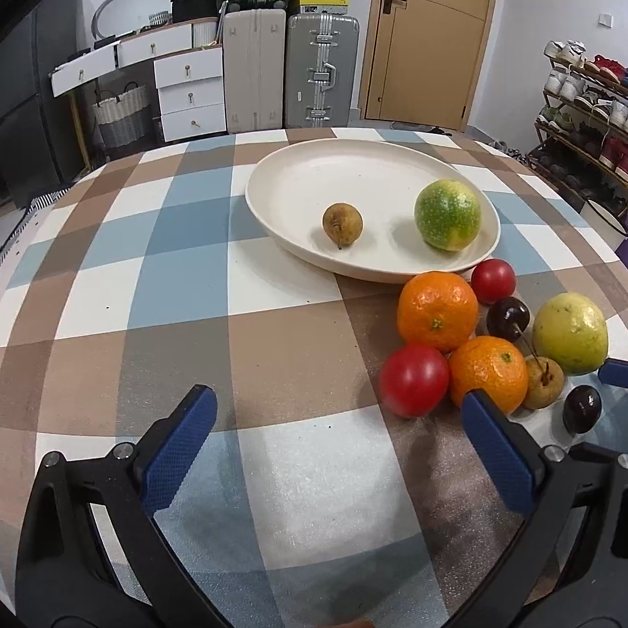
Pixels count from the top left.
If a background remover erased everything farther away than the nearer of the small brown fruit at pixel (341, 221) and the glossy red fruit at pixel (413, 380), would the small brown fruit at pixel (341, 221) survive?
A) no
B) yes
A)

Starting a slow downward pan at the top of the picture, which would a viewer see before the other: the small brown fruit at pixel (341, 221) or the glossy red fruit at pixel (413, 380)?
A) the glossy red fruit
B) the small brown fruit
B)

